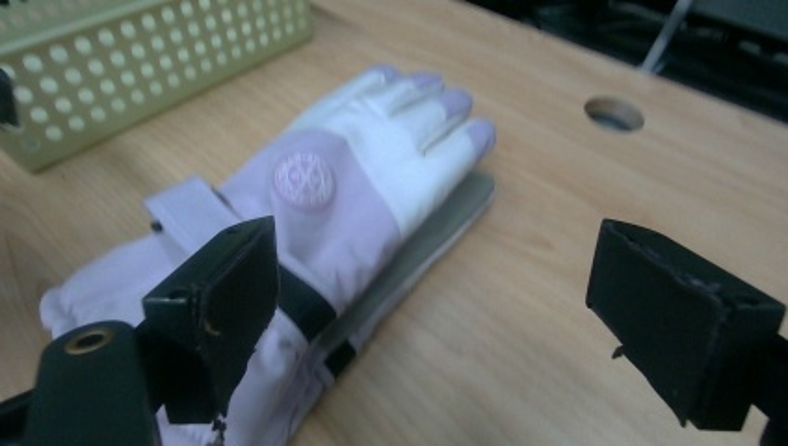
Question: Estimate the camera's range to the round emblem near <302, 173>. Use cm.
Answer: I'd estimate 18.6 cm.

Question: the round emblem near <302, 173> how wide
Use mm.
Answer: 27 mm or so.

